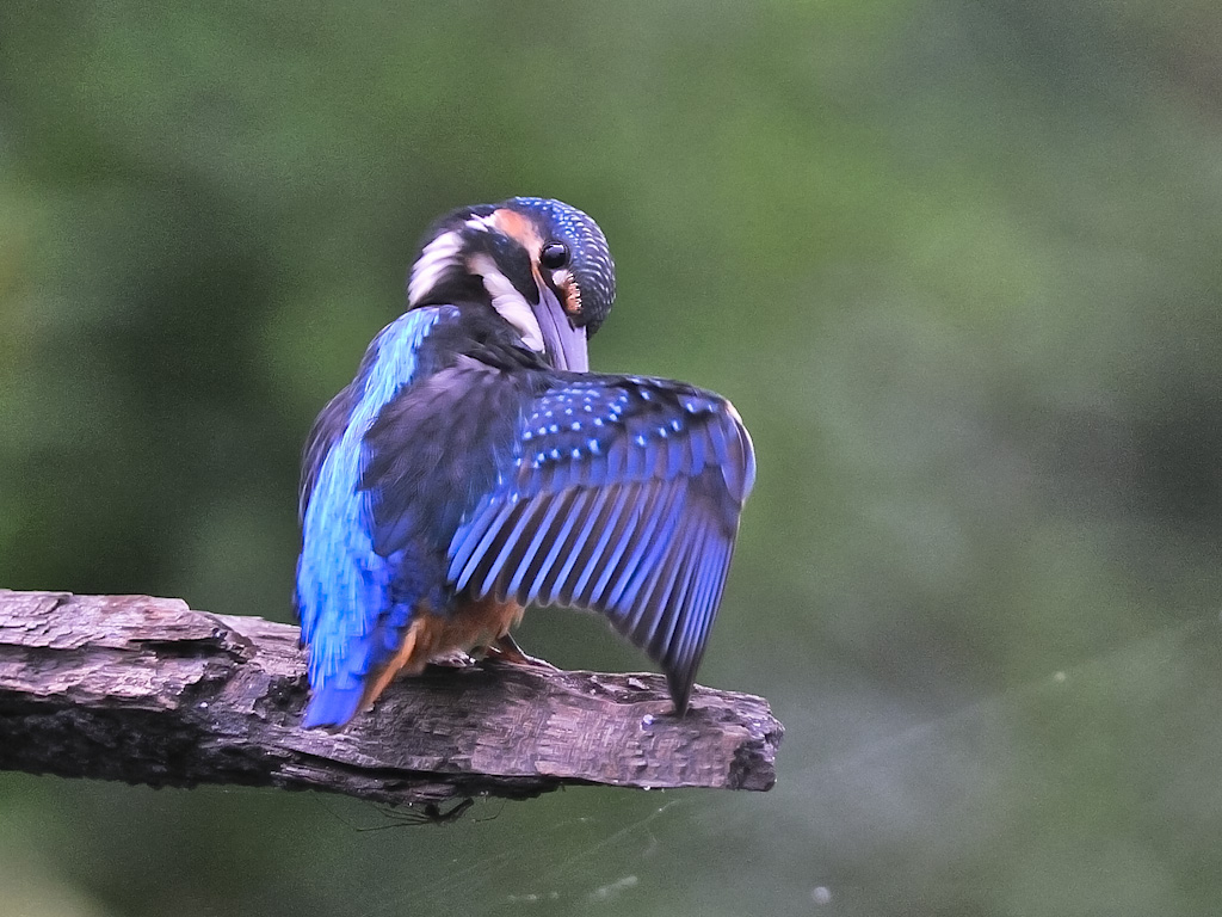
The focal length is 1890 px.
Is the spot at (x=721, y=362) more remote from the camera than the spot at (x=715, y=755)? yes
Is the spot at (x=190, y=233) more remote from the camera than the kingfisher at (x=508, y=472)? yes
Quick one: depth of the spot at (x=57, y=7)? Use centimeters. 60.4 cm
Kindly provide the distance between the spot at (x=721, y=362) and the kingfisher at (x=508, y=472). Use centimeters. 21.4 cm
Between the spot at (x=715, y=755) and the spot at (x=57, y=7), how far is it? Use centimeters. 35.1 cm
